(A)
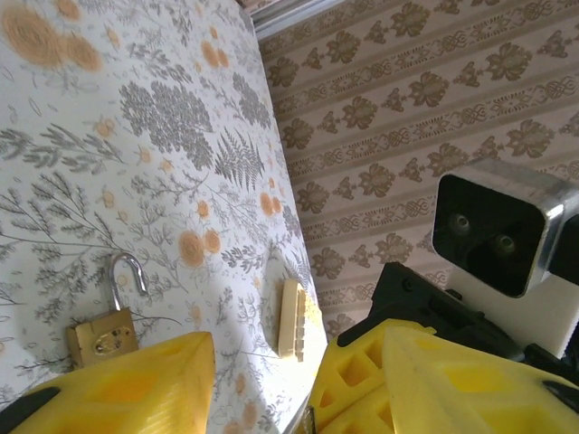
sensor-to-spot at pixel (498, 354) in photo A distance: 13 centimetres
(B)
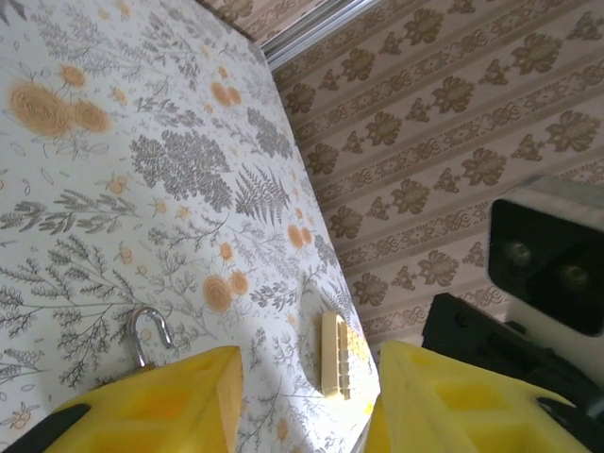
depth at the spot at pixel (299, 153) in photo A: 76 centimetres
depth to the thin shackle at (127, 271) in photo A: 29 centimetres
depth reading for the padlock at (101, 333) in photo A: 24 centimetres
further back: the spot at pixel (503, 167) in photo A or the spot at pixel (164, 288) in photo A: The spot at pixel (164, 288) in photo A
